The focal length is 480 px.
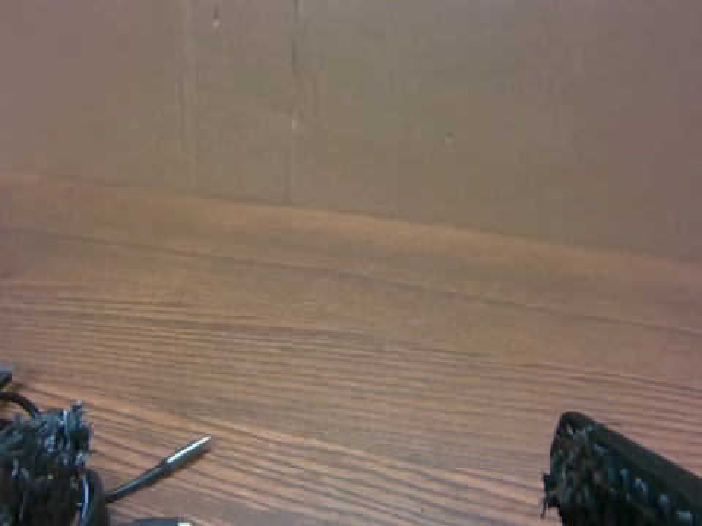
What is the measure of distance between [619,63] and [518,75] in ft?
0.33

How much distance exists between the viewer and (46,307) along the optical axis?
40.3 centimetres

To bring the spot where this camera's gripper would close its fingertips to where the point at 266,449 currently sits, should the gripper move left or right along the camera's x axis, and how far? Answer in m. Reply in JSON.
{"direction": "left", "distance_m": 0.048}

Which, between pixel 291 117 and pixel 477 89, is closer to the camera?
pixel 477 89

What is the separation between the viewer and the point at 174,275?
46.6 cm

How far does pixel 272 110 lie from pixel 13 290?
34.9 cm

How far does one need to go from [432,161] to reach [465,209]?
0.08 meters

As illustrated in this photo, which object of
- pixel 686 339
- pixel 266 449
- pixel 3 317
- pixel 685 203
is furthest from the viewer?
pixel 685 203

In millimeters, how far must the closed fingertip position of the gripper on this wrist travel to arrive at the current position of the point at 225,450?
228

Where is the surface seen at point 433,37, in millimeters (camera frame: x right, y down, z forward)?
(91, -250, 528)

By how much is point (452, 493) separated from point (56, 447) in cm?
25.5

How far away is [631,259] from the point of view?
0.57 metres

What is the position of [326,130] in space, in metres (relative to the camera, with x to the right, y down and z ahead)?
(-0.031, -0.165, 0.592)

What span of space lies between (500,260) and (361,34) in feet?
0.99

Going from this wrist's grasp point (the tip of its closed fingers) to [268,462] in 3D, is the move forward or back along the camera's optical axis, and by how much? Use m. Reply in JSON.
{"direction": "forward", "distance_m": 0.195}

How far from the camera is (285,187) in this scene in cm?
63.4

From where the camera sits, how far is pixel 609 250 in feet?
1.94

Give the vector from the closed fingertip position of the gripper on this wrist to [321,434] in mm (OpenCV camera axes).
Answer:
(-14, 79, 218)

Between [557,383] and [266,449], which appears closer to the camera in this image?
[266,449]

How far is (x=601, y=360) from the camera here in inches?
15.95

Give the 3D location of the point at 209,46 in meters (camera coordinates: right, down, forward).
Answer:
(-0.173, -0.265, 0.568)

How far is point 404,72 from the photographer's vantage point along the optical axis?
21.62 inches

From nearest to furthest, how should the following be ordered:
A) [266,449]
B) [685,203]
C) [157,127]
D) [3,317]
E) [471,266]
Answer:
1. [266,449]
2. [3,317]
3. [471,266]
4. [685,203]
5. [157,127]

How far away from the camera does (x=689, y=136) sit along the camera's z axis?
1.763 ft

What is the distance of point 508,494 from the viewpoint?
287mm

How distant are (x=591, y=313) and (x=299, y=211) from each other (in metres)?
0.36

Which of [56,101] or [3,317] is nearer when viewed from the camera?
[3,317]
